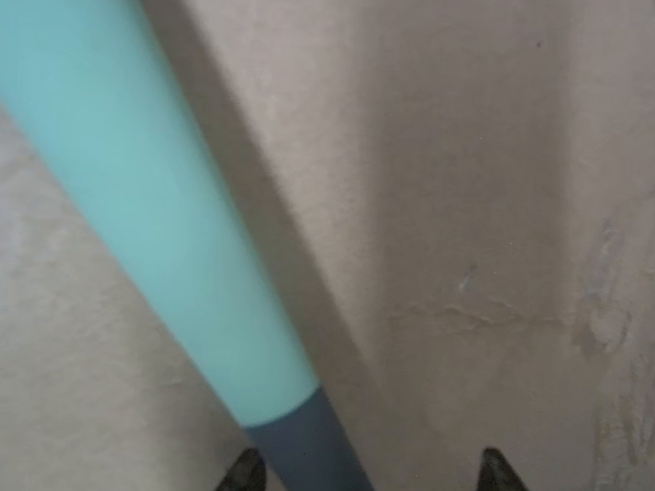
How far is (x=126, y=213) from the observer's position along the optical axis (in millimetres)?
66

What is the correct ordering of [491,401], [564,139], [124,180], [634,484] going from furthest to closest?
1. [634,484]
2. [491,401]
3. [564,139]
4. [124,180]

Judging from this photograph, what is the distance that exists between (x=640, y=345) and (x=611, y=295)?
0.102ft

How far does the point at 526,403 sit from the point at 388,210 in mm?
84

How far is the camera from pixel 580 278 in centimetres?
12.8

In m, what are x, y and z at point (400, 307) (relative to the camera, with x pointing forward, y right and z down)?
(0.110, 0.018, 0.014)

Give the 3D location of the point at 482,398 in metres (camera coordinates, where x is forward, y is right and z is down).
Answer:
(0.131, 0.047, 0.043)

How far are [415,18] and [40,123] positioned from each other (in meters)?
0.066

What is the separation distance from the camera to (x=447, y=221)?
0.106 metres

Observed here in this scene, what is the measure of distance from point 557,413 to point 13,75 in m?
0.164

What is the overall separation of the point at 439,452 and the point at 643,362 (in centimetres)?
8.8

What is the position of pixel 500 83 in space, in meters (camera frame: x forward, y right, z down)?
(0.098, 0.040, -0.035)

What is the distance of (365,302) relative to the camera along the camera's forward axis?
0.348 ft

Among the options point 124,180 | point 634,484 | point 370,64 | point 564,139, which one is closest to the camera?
point 124,180

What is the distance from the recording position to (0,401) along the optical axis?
0.286 ft

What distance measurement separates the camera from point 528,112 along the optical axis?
103 millimetres

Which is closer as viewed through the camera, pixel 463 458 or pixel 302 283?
pixel 302 283

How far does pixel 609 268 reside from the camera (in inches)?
5.18

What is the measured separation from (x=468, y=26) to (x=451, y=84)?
1.1 cm

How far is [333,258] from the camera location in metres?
0.099

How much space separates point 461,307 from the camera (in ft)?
0.381

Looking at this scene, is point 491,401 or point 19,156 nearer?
point 19,156

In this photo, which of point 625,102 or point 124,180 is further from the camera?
point 625,102
